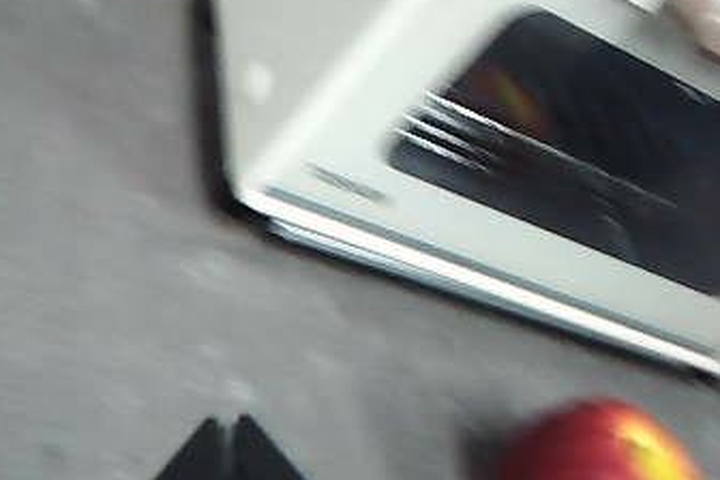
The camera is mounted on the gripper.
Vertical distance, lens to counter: 26.4 centimetres.
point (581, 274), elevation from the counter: 5.4 centimetres.
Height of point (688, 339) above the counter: 4.2 centimetres.
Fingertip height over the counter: 17.3 centimetres.
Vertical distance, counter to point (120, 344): 0.0 centimetres.
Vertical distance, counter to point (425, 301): 0.0 centimetres.
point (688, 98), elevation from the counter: 15.6 centimetres.
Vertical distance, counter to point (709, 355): 3.6 centimetres.
